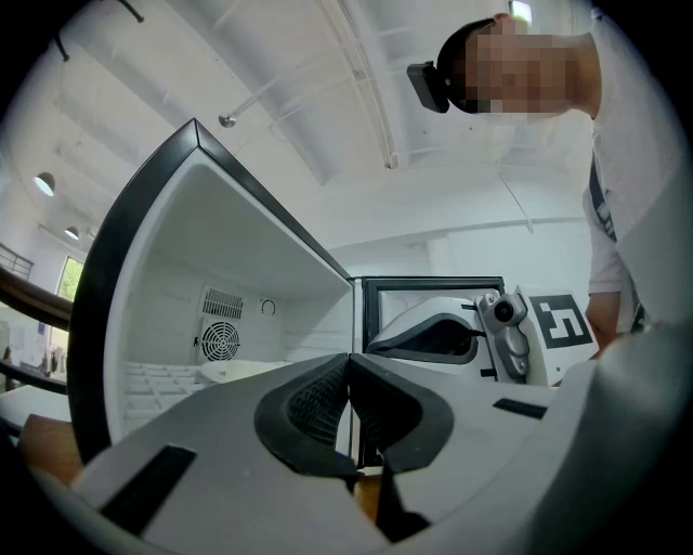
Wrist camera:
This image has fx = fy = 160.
<question>Could you work out the distance between pixel (370, 211) and pixel (272, 186)? I need it in metres.</question>
<answer>As the crow flies, pixel (370, 211) to pixel (272, 186) is 2.44 metres.</answer>
<question>depth from camera for pixel (345, 220)
I need it in metres.</question>
<answer>The estimated depth of pixel (345, 220) from the camera is 2.54 metres.</answer>
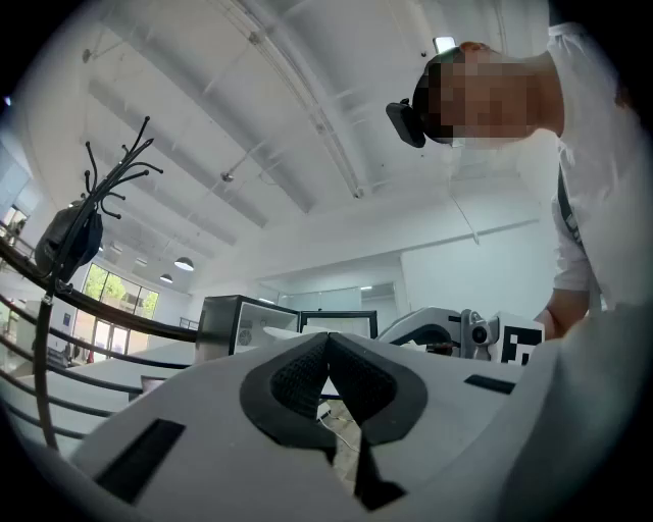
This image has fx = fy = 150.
<question>Could you work out the distance between pixel (386, 244) and pixel (293, 288)? I need it in metres.</question>
<answer>As the crow flies, pixel (386, 244) to pixel (293, 288) is 3.02 metres.</answer>
<question>depth from camera for pixel (355, 256)
I need it in metres.</question>
<answer>The estimated depth of pixel (355, 256) from the camera is 2.70 metres.</answer>
